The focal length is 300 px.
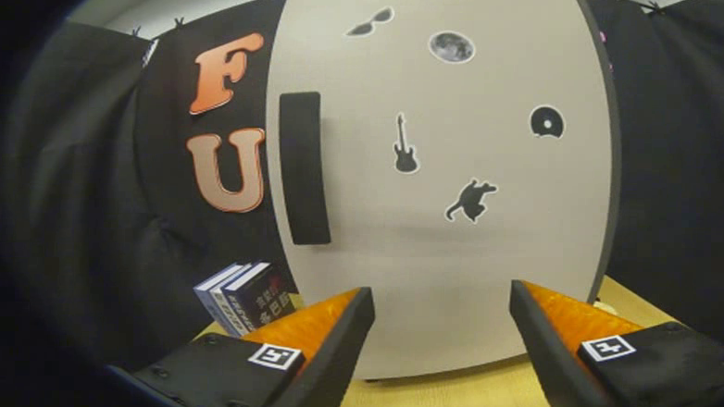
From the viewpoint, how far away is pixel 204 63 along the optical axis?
2.963ft

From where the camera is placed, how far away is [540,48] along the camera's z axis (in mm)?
265

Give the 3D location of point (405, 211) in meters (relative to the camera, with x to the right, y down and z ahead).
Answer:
(0.042, 0.009, 0.298)

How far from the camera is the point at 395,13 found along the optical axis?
0.874 feet

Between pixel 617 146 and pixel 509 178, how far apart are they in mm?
175

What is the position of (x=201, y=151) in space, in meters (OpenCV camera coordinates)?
(-0.563, -0.188, 0.925)

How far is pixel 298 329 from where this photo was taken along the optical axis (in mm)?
120

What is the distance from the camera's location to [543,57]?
267 mm

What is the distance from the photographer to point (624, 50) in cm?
64.6

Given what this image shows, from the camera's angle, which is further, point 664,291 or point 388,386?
point 664,291

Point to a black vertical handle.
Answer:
(304,166)

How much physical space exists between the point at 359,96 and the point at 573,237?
31.1cm

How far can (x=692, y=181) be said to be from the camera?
1.960 feet

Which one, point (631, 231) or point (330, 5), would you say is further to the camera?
point (631, 231)

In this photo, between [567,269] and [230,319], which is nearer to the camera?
[567,269]

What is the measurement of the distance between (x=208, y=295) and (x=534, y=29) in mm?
717

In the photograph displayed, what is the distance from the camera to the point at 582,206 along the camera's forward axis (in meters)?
0.294

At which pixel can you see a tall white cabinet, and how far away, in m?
(439, 166), 0.289 m

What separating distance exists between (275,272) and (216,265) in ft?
1.695
